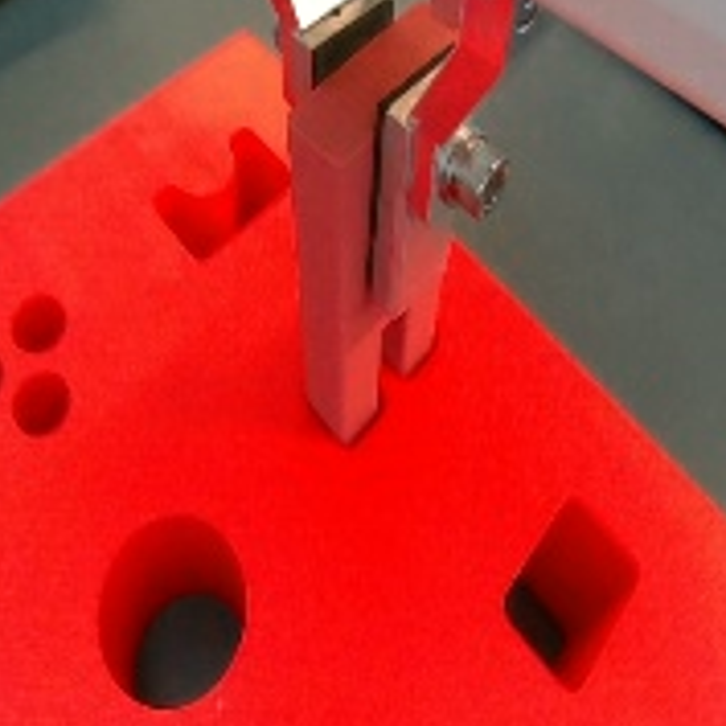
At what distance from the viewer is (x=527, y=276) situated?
10.97 inches

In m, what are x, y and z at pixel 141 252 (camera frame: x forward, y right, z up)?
(0.196, -0.069, 0.026)

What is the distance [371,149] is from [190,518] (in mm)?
87

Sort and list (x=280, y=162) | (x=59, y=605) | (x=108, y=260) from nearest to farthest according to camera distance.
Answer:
(x=59, y=605), (x=108, y=260), (x=280, y=162)

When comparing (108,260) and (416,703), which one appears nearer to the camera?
(416,703)

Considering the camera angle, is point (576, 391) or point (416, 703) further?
point (576, 391)

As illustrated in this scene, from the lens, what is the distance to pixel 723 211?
1.019 ft

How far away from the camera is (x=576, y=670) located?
17.7 cm

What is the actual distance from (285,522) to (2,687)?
72 millimetres

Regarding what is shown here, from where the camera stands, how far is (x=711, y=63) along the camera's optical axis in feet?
0.226

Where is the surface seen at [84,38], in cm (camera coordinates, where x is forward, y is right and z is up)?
(30.2, -13.5, 11.7)

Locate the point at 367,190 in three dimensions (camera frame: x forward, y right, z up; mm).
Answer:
(129, 1, 26)

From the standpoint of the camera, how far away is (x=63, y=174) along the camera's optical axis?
204 millimetres

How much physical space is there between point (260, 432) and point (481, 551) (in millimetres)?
64

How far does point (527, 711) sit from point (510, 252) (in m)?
0.162

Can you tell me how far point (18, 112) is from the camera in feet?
0.912

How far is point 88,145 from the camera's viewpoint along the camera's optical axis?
0.210m

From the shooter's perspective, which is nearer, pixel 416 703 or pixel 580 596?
pixel 416 703

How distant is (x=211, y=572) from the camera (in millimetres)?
182

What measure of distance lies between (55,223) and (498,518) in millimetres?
149

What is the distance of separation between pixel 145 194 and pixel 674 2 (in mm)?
171

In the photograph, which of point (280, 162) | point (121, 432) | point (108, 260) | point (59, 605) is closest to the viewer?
point (59, 605)

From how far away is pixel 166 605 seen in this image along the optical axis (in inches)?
7.45
